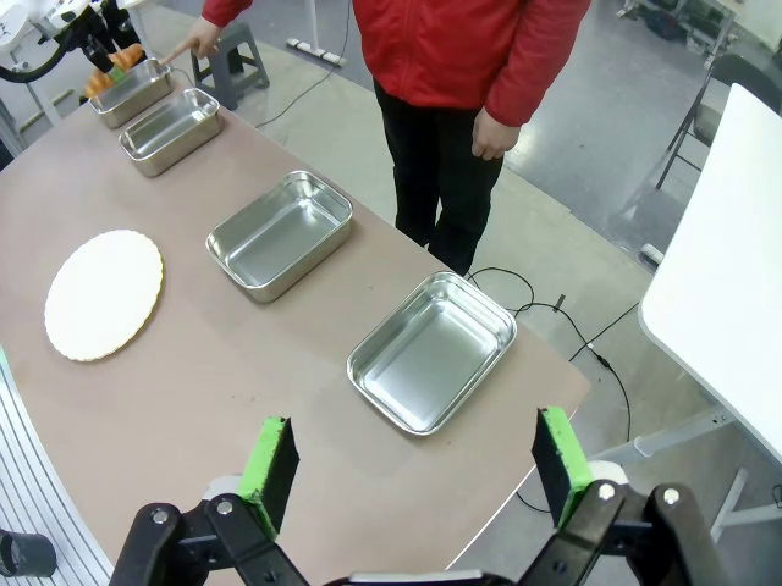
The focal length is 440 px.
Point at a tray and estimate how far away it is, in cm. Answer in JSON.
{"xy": [428, 357], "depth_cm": 54.2}
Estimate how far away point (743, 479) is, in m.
1.179
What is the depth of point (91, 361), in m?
0.525
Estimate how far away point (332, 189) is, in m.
0.601
